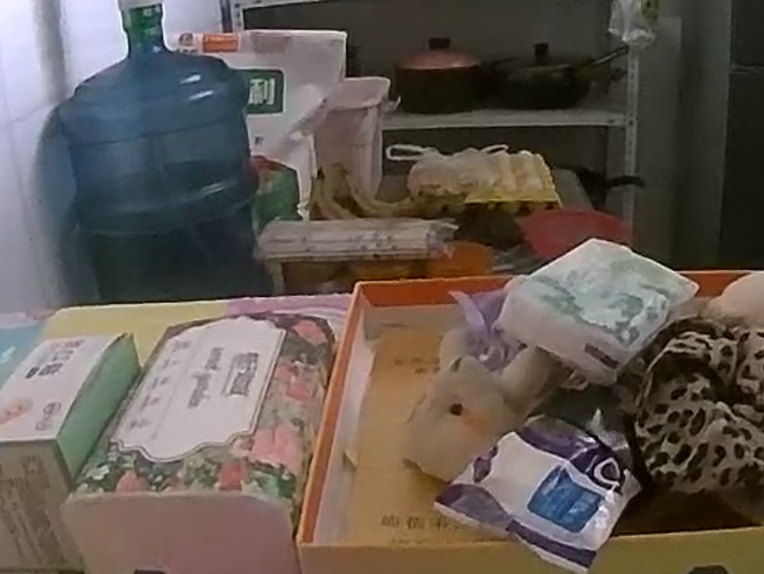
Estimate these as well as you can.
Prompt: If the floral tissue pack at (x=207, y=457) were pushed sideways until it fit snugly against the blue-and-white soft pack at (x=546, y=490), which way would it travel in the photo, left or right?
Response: right

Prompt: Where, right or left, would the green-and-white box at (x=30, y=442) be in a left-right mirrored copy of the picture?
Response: right

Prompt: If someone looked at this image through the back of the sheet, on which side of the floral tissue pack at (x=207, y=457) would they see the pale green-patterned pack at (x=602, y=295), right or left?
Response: left

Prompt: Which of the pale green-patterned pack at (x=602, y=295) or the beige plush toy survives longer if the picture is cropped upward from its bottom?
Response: the pale green-patterned pack

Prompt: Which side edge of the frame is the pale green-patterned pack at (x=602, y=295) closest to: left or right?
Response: right

